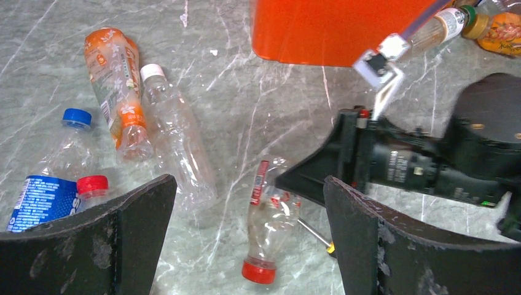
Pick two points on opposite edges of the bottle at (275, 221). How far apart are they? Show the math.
Physical size ≈ 6.1 cm
Opposite edges: (247, 216), (295, 225)
Size in pixels = √((295 - 247)² + (225 - 216)²) = 49 px
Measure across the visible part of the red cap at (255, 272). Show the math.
Physical size ≈ 3.8 cm
Opposite edges: (242, 269), (274, 278)
Size in pixels = √((274 - 242)² + (278 - 269)²) = 33 px
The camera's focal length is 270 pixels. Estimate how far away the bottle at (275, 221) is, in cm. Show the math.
Depth = focal length · physical size / size in pixels = 270 · 6.1 / 49 = 33.6 cm
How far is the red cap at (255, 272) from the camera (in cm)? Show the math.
Depth = focal length · physical size / size in pixels = 270 · 3.8 / 33 = 31.1 cm
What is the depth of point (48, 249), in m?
0.060
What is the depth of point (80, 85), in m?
0.379
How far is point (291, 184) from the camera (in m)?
0.302
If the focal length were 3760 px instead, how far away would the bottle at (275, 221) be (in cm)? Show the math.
Depth = focal length · physical size / size in pixels = 3760 · 6.1 / 49 = 468.1 cm
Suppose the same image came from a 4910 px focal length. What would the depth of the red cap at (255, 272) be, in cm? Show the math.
Depth = focal length · physical size / size in pixels = 4910 · 3.8 / 33 = 565.4 cm
